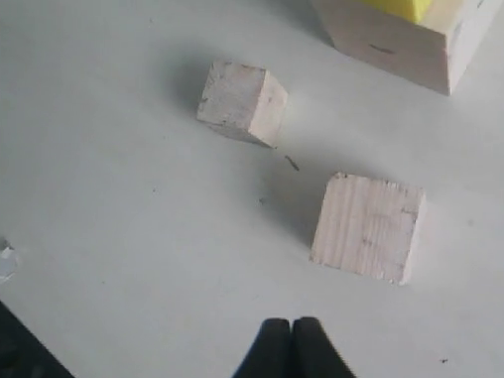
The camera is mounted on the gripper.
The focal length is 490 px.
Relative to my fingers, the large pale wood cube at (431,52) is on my right.
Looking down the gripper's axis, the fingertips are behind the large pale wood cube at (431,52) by 15.9 centimeters.
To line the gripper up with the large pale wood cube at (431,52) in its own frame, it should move 7.4 centimeters right and 6.6 centimeters up.
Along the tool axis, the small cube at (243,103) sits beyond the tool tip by 20.5 centimeters.
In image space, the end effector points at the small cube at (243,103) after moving up.
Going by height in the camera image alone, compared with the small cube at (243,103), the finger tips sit lower.
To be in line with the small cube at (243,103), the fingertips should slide 2.5 centimeters left.
